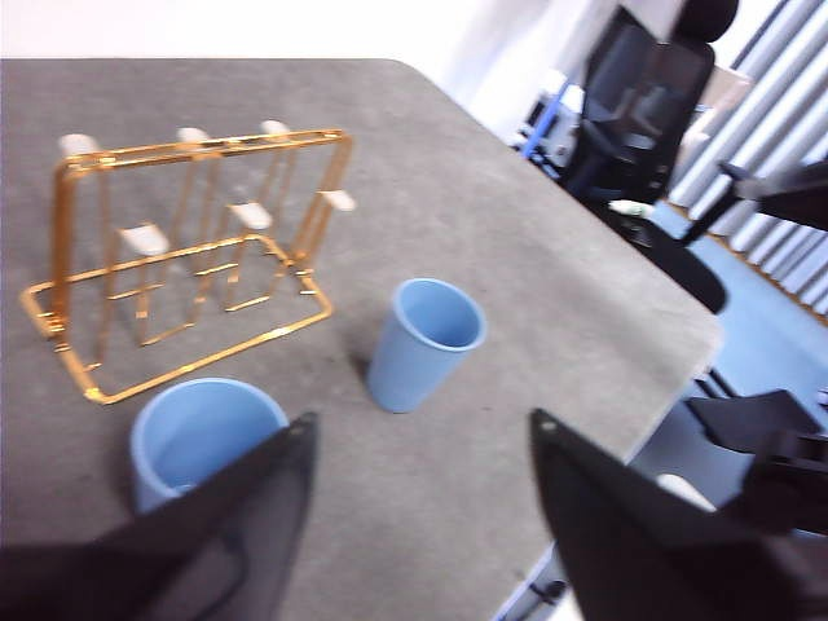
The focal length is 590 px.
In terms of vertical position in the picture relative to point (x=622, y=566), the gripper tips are further up.
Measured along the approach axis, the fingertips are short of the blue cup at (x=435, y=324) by 37.7 cm.
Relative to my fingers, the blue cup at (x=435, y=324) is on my right.
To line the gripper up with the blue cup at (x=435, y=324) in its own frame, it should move 1.1 cm to the right and 12.4 cm down.
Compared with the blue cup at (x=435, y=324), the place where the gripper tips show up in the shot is lower.
